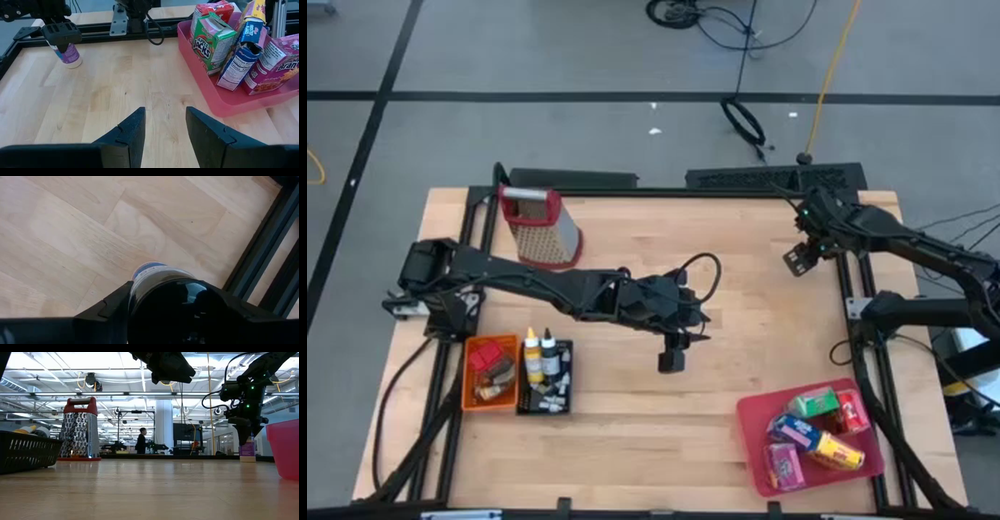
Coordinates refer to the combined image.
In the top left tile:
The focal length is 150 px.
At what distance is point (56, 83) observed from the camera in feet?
1.191

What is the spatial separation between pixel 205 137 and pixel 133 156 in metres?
0.037

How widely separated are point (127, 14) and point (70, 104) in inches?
10.33

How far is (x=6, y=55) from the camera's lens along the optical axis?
15.89 inches

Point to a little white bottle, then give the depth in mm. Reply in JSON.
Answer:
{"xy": [70, 55], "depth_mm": 352}

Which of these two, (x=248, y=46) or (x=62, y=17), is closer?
(x=248, y=46)

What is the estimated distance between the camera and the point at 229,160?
56 millimetres

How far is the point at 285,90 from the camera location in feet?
1.005

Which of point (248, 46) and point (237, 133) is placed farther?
point (248, 46)

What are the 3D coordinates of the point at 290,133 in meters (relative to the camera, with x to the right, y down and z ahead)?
(0.246, 0.084, 0.265)

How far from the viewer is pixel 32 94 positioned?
349 mm

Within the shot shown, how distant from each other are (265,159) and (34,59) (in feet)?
1.726

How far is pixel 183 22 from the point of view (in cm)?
36.1

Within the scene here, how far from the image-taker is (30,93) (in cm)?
35.0

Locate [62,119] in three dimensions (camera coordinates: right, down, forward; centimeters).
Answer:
(-18.0, 7.0, 30.7)

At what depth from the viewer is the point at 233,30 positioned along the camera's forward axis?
0.251 metres

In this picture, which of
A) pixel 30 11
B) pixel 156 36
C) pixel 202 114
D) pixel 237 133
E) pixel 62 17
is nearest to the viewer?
pixel 237 133

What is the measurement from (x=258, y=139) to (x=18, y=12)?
46.9 cm
